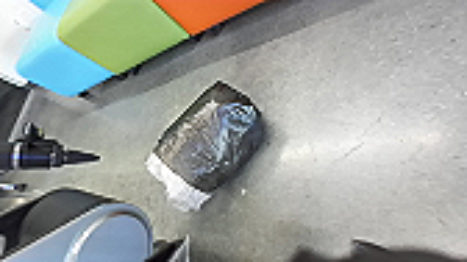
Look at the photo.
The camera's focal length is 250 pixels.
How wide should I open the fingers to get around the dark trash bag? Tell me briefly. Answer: 0.293 m, roughly.
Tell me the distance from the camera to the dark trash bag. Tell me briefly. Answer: Depth: 0.733 m.
